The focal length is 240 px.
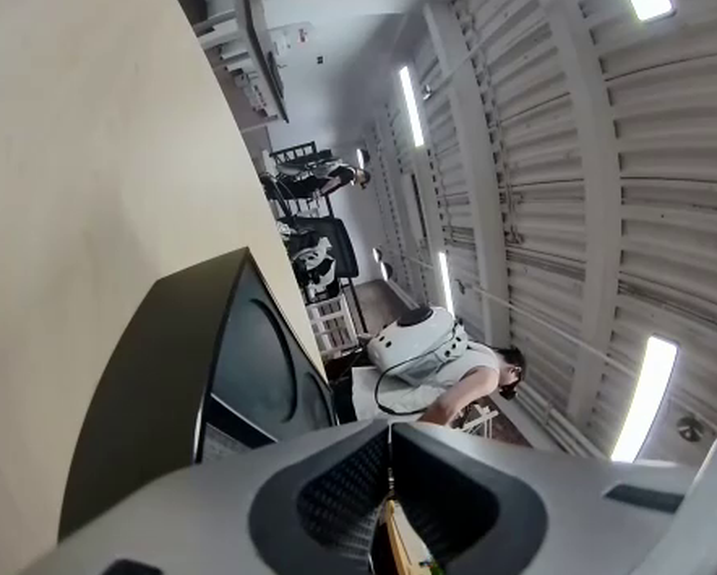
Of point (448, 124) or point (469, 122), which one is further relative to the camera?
point (448, 124)

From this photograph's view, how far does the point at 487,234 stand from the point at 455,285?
1.147m

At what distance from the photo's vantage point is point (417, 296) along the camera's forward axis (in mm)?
5010

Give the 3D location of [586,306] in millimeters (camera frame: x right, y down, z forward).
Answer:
(1847, 133, 1490)

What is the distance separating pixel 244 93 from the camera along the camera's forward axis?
10.681 ft

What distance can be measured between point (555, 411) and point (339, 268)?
277.9 cm

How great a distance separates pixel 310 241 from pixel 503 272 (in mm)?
2675

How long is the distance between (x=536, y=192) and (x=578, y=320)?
4.541 feet

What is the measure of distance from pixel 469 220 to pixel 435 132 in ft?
5.300

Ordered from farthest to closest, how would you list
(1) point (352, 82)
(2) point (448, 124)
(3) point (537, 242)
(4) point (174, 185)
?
1. (1) point (352, 82)
2. (2) point (448, 124)
3. (3) point (537, 242)
4. (4) point (174, 185)

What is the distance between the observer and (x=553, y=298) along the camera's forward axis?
2143 mm

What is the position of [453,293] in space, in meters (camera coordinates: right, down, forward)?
(1.535, 0.084, 3.748)

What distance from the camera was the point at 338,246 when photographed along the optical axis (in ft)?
4.740

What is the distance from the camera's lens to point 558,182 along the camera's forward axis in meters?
1.696

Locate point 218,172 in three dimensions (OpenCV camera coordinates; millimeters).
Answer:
(-200, -162, 311)

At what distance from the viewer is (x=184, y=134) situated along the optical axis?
0.221 metres

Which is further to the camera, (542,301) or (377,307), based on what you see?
(377,307)

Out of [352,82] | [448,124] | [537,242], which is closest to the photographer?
[537,242]

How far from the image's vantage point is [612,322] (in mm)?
1447

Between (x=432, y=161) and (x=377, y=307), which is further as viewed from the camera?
(x=377, y=307)

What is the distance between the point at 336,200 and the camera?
15.950 feet

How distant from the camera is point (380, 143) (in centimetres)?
451.0

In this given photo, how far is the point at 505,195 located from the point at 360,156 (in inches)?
125.05
